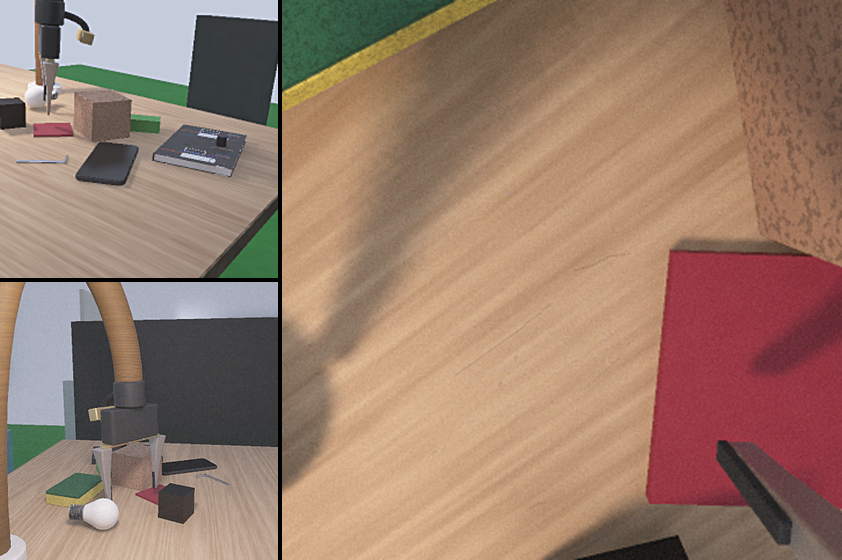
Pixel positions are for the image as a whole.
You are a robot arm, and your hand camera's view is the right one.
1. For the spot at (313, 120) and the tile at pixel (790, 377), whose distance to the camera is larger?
The tile at pixel (790, 377)
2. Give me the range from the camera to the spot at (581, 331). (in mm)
167 mm
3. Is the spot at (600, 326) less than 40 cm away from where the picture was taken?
Yes
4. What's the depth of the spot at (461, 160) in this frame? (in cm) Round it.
15 cm
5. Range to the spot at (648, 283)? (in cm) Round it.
17 cm
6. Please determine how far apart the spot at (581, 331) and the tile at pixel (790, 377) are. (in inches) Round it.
2 in
